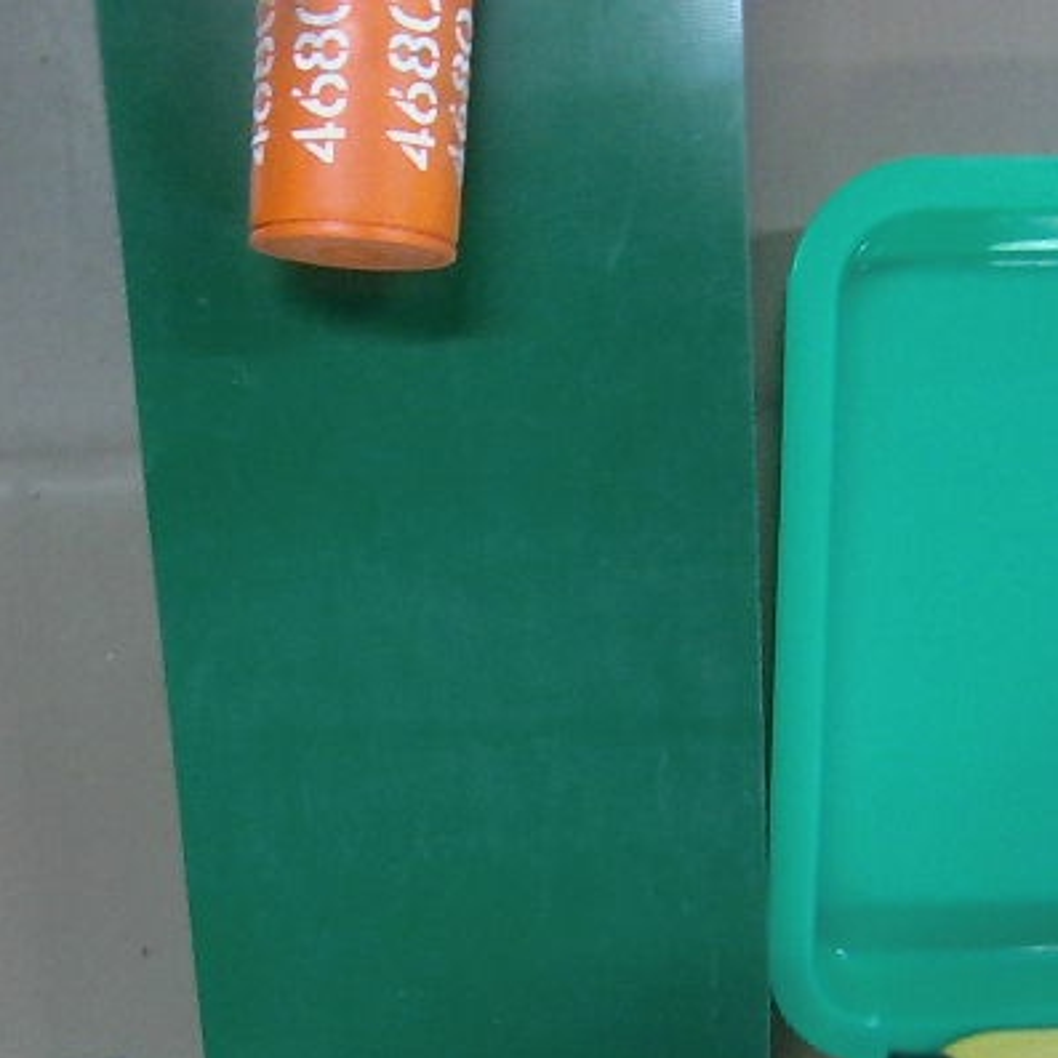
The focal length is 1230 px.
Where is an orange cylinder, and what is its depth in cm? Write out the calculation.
Position in the image: (358, 78)
Edges: (255, 130), (465, 137)
Apparent size = √((465 − 255)² + (137 − 130)²) = 210 px
Real size ≈ 4.5 cm
Depth = focal length × real size ÷ apparent size = 1230 × 4.5 ÷ 210 = 26.4 cm
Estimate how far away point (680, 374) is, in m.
0.295
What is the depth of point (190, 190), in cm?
28.4
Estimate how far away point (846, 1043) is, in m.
0.370
